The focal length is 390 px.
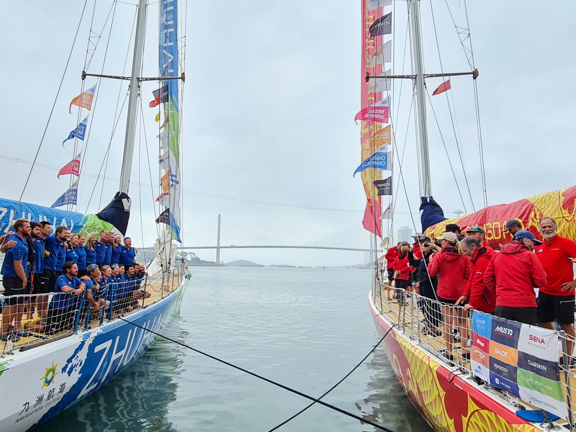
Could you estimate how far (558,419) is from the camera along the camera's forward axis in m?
2.43

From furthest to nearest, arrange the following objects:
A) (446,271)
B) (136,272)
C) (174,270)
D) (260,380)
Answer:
1. (174,270)
2. (136,272)
3. (260,380)
4. (446,271)

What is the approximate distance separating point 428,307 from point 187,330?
736 cm

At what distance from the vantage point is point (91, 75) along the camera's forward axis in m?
9.89

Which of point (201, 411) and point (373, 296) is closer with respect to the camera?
point (201, 411)

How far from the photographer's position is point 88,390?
467 cm

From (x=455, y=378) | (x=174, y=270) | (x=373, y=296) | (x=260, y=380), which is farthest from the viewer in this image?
(x=174, y=270)

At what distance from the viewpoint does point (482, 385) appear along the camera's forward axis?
296cm

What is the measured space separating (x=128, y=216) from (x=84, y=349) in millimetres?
4823

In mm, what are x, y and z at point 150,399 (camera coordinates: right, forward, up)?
(-1826, 5140, -2432)

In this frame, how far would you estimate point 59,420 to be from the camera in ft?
13.8

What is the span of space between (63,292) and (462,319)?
14.2ft

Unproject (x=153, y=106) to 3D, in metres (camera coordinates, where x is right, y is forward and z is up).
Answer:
(-3.66, 10.57, 2.97)

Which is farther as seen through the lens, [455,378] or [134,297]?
[134,297]

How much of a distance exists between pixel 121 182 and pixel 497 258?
8052 millimetres

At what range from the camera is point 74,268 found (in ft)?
15.0

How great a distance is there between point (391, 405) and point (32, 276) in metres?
4.82

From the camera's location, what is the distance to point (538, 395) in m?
2.40

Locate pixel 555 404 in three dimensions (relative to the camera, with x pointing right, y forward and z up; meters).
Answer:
(1.53, 2.28, -1.08)

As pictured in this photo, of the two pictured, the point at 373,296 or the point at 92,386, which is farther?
the point at 373,296

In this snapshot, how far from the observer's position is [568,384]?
7.13 ft

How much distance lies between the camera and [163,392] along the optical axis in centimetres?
545

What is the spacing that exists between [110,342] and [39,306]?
37.9 inches
